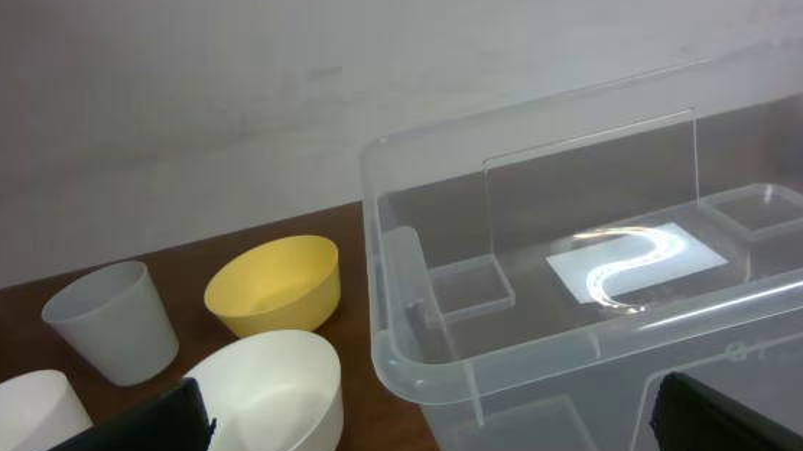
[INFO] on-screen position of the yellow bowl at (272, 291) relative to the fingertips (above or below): above
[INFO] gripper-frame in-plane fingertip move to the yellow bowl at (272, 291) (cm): left: 16, down: 17
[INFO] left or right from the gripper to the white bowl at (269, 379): left
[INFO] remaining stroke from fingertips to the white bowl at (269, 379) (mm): 187
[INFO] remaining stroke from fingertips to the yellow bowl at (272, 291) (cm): 30
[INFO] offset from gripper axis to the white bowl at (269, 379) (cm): left: 12, down: 17
